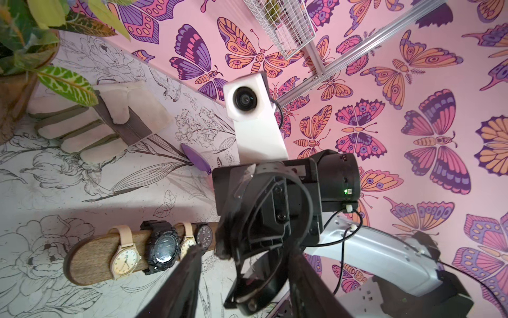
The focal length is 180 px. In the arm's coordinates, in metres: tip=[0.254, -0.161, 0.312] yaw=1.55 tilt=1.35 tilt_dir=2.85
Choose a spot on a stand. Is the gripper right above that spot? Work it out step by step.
Stand: pixel (90, 264)
Spot straight below the gripper: (243, 257)
Offset right in the picture ≈ -0.018 m
Offset up in the picture ≈ 0.028 m (measured in the arm's xy plane; from this camera angle, the point appears below the landing spot)
Picture right, in the arm's axes = (cos(yaw), sin(yaw)) = (cos(1.55), sin(1.55)) = (0.021, 1.000)
Picture up, in the arm's axes = (-sin(yaw), cos(yaw)) = (-1.000, 0.021)
Move = offset right × picture right + offset up × picture up = -0.018 × (0.021, 1.000) + 0.028 × (-1.000, 0.021) = (-0.028, -0.017) m
Target = tip + move = (0.254, -0.161) + (-0.028, -0.017) = (0.226, -0.178) m
Length of the move = √((-0.028)² + (-0.017)²) = 0.033 m
Lined up (within 0.02 m)? 0.033 ≥ 0.02, so no
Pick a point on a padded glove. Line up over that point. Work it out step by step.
Padded glove: pixel (90, 121)
Spot straight below the gripper: (243, 257)
Offset right in the picture ≈ -0.111 m
Offset up in the picture ≈ 0.246 m
Picture right, in the arm's axes = (cos(yaw), sin(yaw)) = (cos(1.55), sin(1.55)) = (0.021, 1.000)
Picture up, in the arm's axes = (-sin(yaw), cos(yaw)) = (-1.000, 0.021)
Move = offset right × picture right + offset up × picture up = -0.111 × (0.021, 1.000) + 0.246 × (-1.000, 0.021) = (-0.248, -0.106) m
Target = tip + move = (0.254, -0.161) + (-0.248, -0.106) = (0.006, -0.267) m
Length of the move = √((-0.248)² + (-0.106)²) = 0.270 m
Lined up before the move (within 0.02 m)? 0.270 ≥ 0.02, so no
